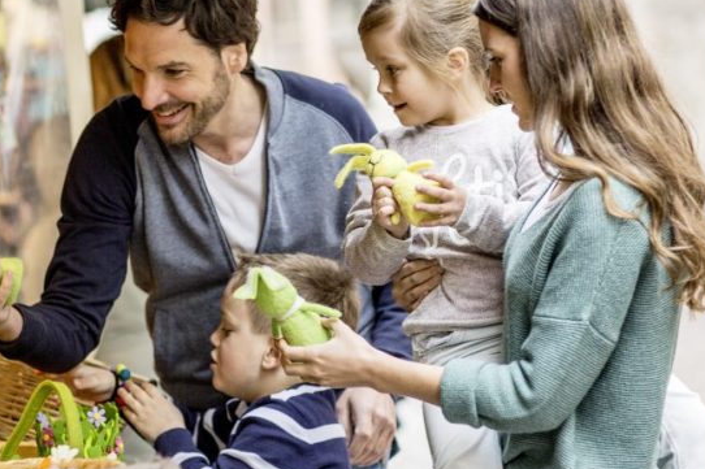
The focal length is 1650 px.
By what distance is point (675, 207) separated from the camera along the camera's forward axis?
8.84 feet

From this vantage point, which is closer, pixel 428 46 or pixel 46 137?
pixel 428 46

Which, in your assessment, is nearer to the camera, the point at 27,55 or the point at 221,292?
the point at 221,292

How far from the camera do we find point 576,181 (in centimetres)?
269

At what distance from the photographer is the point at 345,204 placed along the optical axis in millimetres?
3611

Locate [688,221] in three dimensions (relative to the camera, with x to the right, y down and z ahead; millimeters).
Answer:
(548, -21, 2698)

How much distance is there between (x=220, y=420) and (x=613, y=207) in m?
1.11

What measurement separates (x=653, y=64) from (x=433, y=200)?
45 centimetres

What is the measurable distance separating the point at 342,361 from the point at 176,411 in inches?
24.0

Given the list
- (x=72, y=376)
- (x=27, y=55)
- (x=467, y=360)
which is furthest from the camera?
(x=27, y=55)

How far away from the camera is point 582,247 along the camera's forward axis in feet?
8.64

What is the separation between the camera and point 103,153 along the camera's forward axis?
344 centimetres

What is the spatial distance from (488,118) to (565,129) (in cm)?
67

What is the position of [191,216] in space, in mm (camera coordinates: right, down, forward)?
(-334, -38, 3427)

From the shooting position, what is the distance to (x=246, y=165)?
3485 millimetres

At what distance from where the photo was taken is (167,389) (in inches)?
139

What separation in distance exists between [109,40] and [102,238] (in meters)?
2.83

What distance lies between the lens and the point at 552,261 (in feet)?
8.87

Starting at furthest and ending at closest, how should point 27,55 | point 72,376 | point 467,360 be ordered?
1. point 27,55
2. point 72,376
3. point 467,360

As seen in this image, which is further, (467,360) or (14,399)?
(14,399)

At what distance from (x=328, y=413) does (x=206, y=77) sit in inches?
29.1

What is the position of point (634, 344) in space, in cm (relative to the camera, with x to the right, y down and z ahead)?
(46, 18, 271)

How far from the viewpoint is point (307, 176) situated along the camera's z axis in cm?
353
